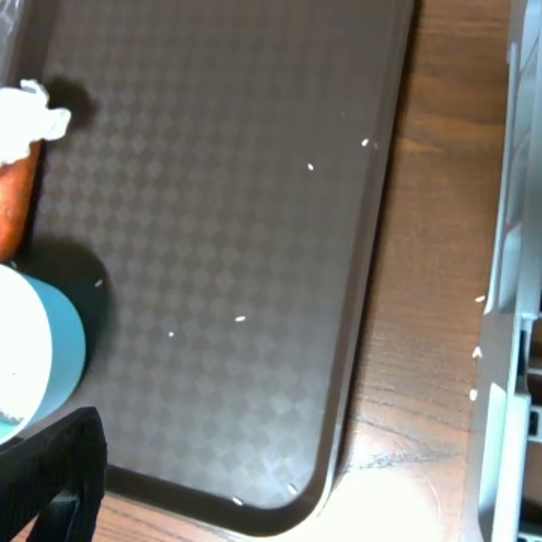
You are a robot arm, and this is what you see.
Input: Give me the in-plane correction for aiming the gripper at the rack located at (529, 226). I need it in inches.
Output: Right 3.1 inches, then up 0.2 inches
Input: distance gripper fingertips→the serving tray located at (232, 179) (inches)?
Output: 10.5 inches
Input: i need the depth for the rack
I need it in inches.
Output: 7.7 inches
